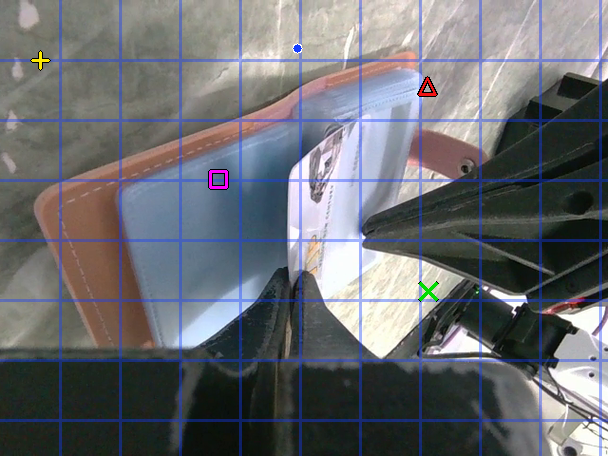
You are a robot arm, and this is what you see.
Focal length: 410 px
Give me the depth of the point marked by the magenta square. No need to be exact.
Roughly 115 millimetres.
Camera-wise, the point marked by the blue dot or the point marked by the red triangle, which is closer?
It looks like the point marked by the blue dot is nearer.
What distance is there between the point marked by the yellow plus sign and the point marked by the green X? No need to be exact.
roughly 404 millimetres
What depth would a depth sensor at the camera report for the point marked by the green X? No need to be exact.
About 428 millimetres.
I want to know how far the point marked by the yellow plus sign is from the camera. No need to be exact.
I'd say 82 millimetres.
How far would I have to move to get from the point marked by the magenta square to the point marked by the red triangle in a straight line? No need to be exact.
Straight line: 140 millimetres.
